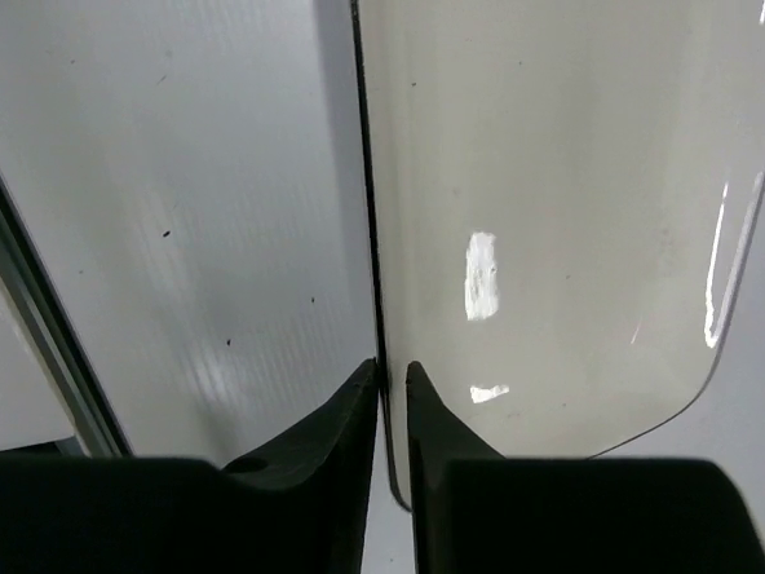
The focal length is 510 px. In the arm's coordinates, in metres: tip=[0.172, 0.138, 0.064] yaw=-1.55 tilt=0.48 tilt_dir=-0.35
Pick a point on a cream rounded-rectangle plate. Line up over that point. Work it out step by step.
Cream rounded-rectangle plate: pixel (571, 149)
Spot straight below the gripper: (371, 296)
Error right in the picture ≈ 0.075 m
Error up in the picture ≈ 0.055 m
Picture right, in the arm's axes = (cos(yaw), sin(yaw)) = (cos(-1.55), sin(-1.55)) = (0.021, -1.000)
Picture up, in the arm's axes = (-sin(yaw), cos(yaw)) = (1.000, 0.021)
Move = error right * picture right + error up * picture up = 0.075 * (0.021, -1.000) + 0.055 * (1.000, 0.021) = (0.057, -0.074) m
Goal = tip + move = (0.172, 0.138) + (0.057, -0.074) = (0.229, 0.064) m
Length of the move = sqrt(0.057^2 + (-0.074)^2) = 0.093 m
Lined up already (within 0.02 m)? 0.093 >= 0.02, so no
